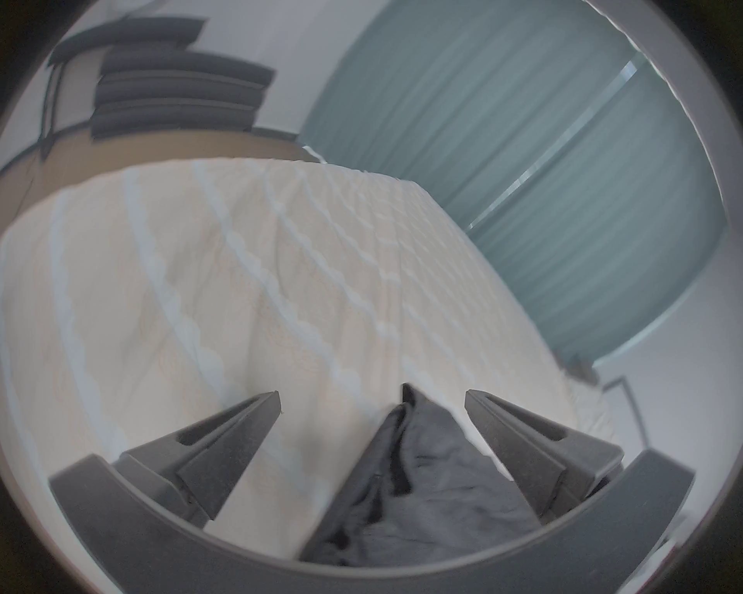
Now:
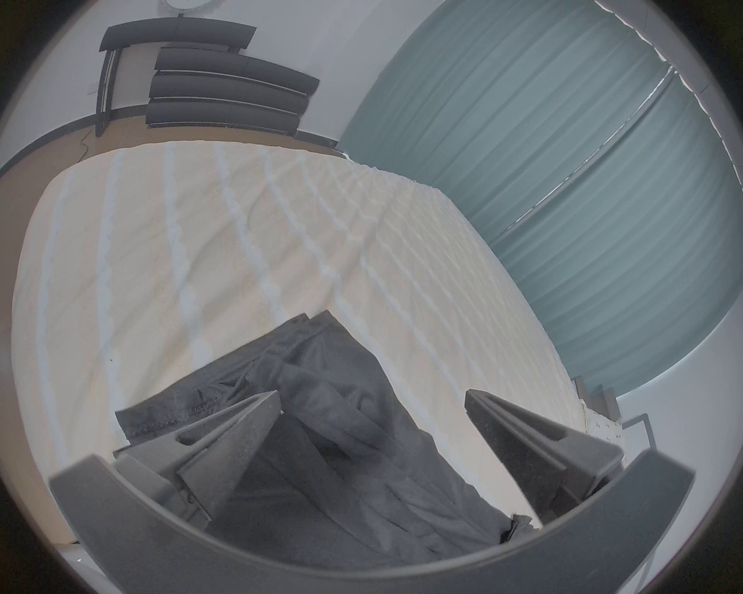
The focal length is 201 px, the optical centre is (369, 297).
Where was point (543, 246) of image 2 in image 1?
[517, 231]
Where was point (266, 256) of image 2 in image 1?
[322, 332]
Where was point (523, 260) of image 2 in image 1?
[498, 245]
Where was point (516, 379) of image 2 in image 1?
[522, 371]
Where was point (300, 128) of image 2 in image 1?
[256, 123]
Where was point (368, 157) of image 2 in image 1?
[333, 150]
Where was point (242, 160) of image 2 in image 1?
[236, 186]
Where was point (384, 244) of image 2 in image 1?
[408, 272]
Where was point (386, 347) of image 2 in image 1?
[449, 390]
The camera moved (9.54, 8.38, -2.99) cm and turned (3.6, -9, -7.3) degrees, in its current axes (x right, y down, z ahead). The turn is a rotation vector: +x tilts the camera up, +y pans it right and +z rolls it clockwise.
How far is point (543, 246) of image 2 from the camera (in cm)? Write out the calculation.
In image 1: (517, 231)
Lens distortion: too large to triangulate
Estimated depth ≈ 98.8 cm
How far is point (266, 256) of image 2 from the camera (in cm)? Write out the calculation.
In image 1: (322, 332)
Lens distortion: too large to triangulate
Estimated depth ≈ 20.5 cm
